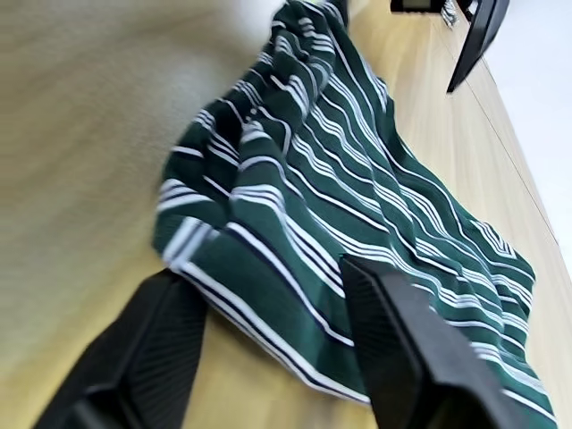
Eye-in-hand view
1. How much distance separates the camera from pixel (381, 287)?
6.9 centimeters
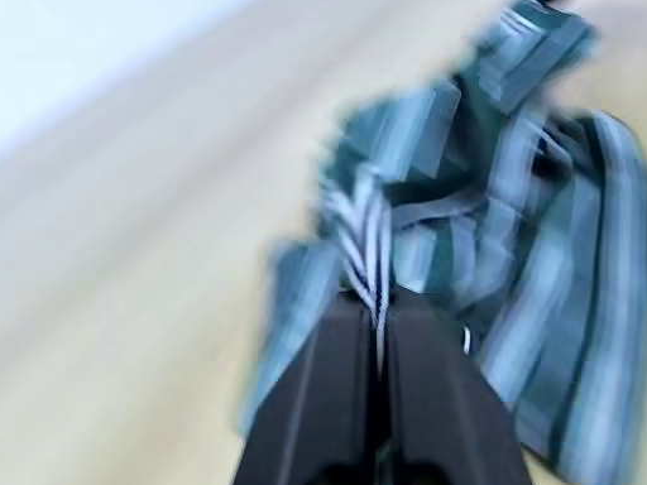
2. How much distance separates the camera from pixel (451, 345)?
6.6 centimeters
